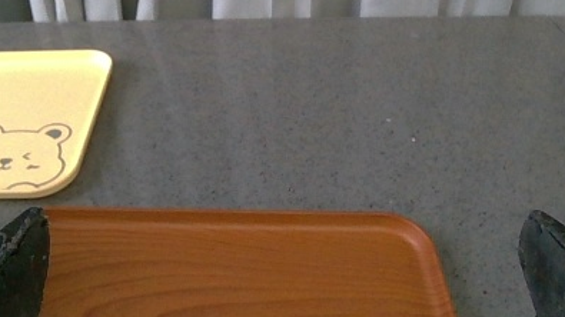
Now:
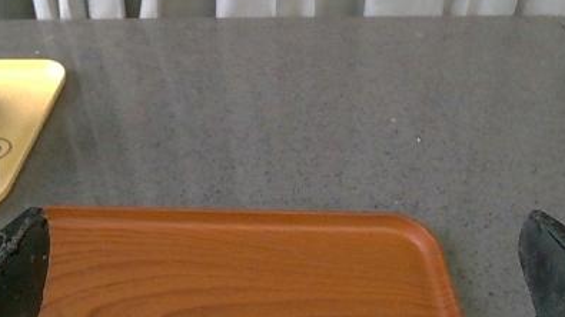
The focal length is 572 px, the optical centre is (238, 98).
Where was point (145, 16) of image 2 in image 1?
[141, 18]
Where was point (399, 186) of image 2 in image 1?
[394, 185]
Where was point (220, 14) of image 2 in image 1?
[217, 16]
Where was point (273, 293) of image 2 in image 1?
[269, 292]
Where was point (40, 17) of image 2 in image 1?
[37, 20]
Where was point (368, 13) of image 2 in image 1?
[363, 14]
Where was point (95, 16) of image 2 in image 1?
[92, 18]
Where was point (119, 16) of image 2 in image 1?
[116, 18]
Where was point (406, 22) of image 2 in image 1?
[402, 22]
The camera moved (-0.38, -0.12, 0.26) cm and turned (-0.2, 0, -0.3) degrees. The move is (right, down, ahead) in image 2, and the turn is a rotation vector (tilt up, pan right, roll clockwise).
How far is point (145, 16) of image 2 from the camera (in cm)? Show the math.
In image 1: (141, 18)
Lens distortion: small
Corrected for the turn = (141, 18) rotated by (0.2, 0, 0.3) degrees = (141, 15)
Disparity in x = 141 - 145 = -4 px, too small to triangulate
Depth ≈ 71.8 cm
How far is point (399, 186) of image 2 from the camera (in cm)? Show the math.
In image 1: (394, 185)
Lens distortion: small
Corrected for the turn = (394, 185) rotated by (0.2, 0, 0.3) degrees = (393, 184)
Disparity in x = 393 - 399 = -6 px, too small to triangulate
Depth ≈ 45.5 cm
